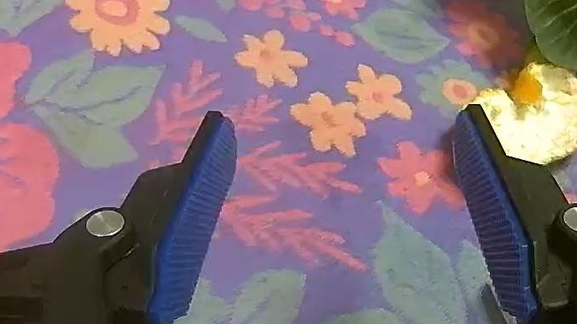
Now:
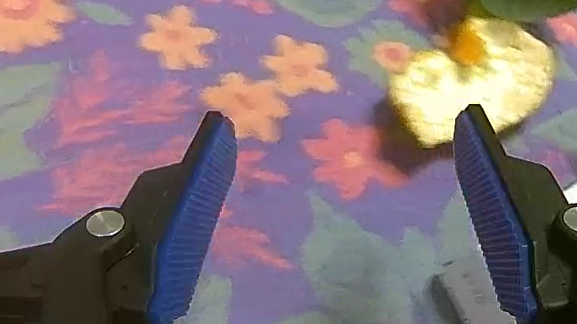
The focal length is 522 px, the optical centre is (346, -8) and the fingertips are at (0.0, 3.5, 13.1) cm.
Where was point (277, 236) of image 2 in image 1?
[350, 239]
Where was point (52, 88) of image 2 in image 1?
[150, 90]
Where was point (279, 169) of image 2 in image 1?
[356, 181]
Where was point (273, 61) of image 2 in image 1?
[355, 87]
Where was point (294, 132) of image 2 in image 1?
[371, 150]
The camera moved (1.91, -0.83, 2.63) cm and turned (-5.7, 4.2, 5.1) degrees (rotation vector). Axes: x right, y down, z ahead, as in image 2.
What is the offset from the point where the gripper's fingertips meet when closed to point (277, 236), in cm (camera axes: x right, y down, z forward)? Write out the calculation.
Same point in image 1: (350, 239)
Lens distortion: significant, but it mostly cancels in the depth
Without the rotation = (350, 239) rotated by (5.7, -4.2, -5.1) degrees = (331, 179)
Parallax in y = 179 − 236 = -57 px
Pixels from centre = 179 − (-8) = 187 px
Depth = (focal length × move down − pixels from centre × move ahead) ÷ parallax = (522 × (-0.83) − 187 × 2.63) ÷ (-57) = (-433.26 − 491.81) ÷ (-57) = -925.07 ÷ (-57) = 16.2 cm
Right of the camera ≈ -2.4 cm
Down from the camera ≈ 8.3 cm
Offset = (right, down, depth) − fingertips = (-2.4, 8.3, 16.2) − (0.0, 3.5, 13.1) = (-2.4, 4.8, 3.1) cm
Between the fingers? no
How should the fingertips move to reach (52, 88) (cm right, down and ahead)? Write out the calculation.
Same point in image 1: (150, 90)
Lens distortion: too large to triangulate
Estimated depth ≈ 17.5 cm
Right of the camera ≈ -11.3 cm
Down from the camera ≈ 3.7 cm
Offset = (right, down, depth) − fingertips = (-11.3, 3.7, 17.5) − (0.0, 3.5, 13.1) = (-11.3, 0.2, 4.4) cm
Between the fingers? no
